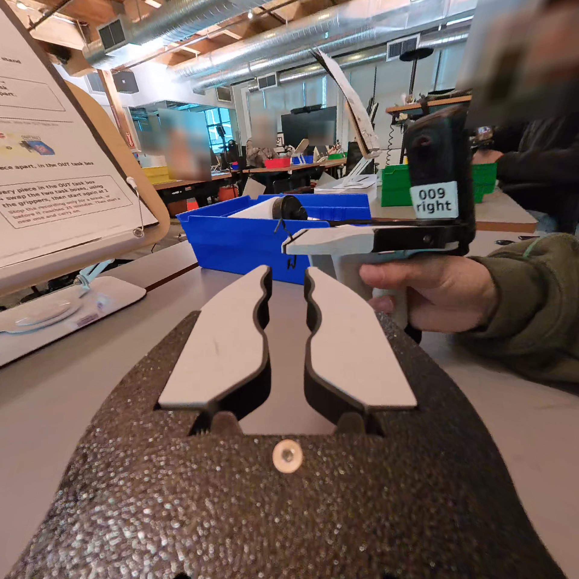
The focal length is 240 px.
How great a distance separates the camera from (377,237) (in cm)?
15.4

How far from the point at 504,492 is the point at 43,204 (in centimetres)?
40.2

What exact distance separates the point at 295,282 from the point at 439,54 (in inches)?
284.02

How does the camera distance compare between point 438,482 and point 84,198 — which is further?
point 84,198

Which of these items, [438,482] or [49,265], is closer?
[438,482]

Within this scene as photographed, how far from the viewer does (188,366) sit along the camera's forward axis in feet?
0.236

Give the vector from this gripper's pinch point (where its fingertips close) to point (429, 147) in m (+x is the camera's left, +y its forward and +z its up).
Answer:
(-0.112, 0.051, 0.103)

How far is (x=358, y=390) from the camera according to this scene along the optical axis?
0.066 meters

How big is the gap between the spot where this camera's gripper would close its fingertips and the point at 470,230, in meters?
0.174

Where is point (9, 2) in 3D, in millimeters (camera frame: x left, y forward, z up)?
(4167, 3619, 4270)

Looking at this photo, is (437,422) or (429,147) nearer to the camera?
(437,422)

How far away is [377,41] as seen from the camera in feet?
15.759

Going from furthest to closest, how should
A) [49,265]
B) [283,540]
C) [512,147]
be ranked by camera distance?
[512,147]
[49,265]
[283,540]

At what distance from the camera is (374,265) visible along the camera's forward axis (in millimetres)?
165

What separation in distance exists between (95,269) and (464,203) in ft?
1.559

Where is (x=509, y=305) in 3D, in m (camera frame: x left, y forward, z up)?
(-0.173, 0.191, -0.012)

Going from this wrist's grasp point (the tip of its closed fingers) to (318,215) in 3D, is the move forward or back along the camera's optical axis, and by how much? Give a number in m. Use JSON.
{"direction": "forward", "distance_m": 0.367}

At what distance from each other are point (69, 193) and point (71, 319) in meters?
0.165

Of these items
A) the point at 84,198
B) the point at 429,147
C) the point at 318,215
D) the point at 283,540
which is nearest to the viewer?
the point at 283,540

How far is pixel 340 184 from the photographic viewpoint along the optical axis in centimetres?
132.7

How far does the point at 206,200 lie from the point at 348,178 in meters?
1.646

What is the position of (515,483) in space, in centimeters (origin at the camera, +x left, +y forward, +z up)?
(-13.1, 14.1, -11.3)

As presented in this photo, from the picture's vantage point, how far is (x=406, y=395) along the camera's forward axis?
64mm

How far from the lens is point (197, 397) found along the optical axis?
0.064 meters

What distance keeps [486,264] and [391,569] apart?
0.229 meters

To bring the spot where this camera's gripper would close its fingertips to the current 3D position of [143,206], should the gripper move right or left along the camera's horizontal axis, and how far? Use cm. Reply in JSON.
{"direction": "left", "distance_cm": 20.8}

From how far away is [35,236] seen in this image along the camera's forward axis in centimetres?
24.9
